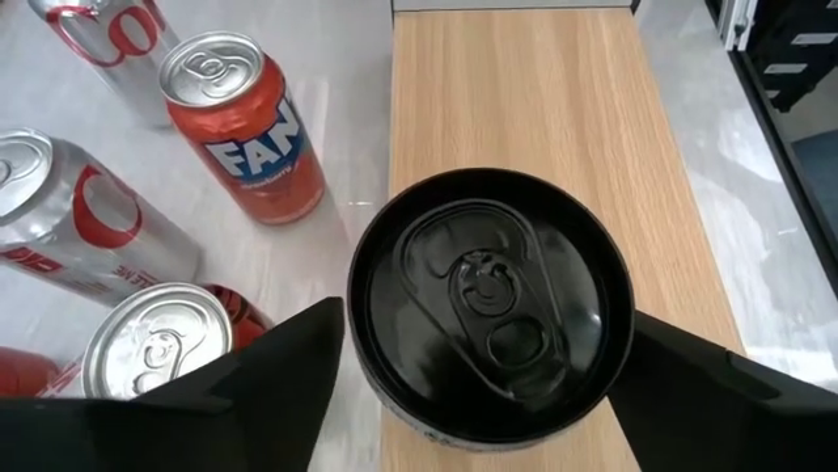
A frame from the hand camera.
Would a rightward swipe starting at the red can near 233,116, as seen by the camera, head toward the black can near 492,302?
Yes.
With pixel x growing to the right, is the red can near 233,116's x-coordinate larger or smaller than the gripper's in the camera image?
Smaller.
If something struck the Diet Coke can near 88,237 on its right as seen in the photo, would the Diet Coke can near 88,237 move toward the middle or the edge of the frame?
The edge.
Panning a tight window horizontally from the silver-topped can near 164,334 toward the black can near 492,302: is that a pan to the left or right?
Right.
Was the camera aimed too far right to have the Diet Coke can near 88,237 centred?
Yes.
